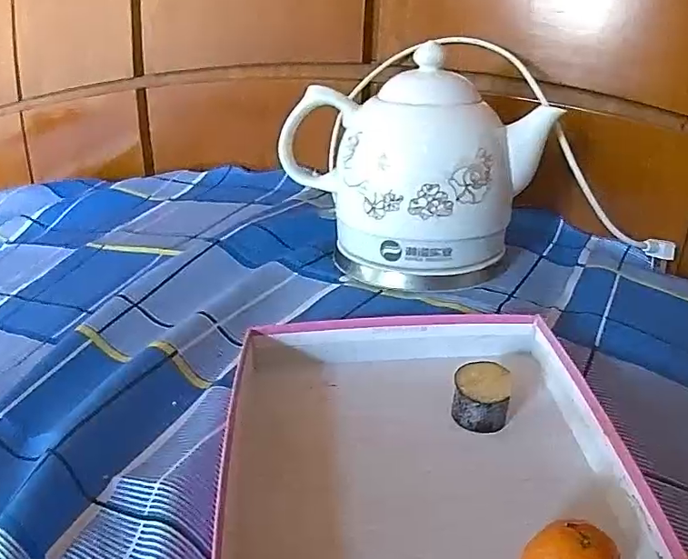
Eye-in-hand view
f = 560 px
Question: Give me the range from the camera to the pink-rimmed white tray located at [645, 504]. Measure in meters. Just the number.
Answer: 0.204

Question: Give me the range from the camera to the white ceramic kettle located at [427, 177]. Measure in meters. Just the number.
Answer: 0.414

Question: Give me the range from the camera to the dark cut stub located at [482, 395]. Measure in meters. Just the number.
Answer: 0.283

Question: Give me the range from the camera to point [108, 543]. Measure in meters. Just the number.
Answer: 0.231

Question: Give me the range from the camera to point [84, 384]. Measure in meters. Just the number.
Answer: 0.348

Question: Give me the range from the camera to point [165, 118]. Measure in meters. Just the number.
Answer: 0.797

